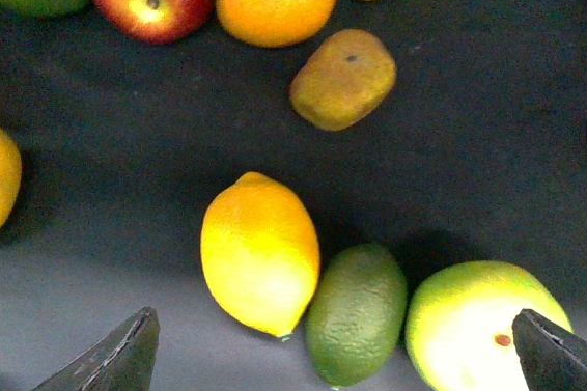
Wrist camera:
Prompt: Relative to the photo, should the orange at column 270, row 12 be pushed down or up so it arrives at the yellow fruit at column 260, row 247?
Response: down

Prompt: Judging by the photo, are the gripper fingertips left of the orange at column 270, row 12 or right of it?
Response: right

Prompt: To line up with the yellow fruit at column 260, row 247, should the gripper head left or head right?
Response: left

